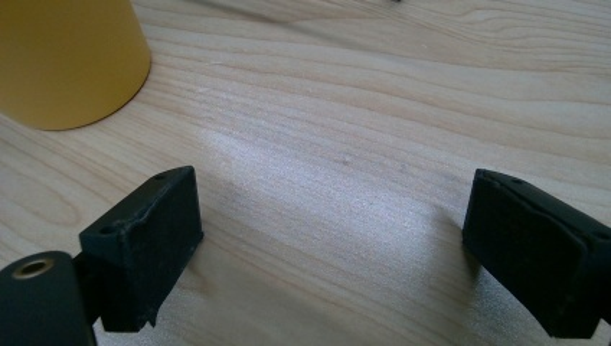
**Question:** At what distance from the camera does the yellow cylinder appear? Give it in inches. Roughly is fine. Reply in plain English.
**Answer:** The camera is 4 inches from the yellow cylinder.

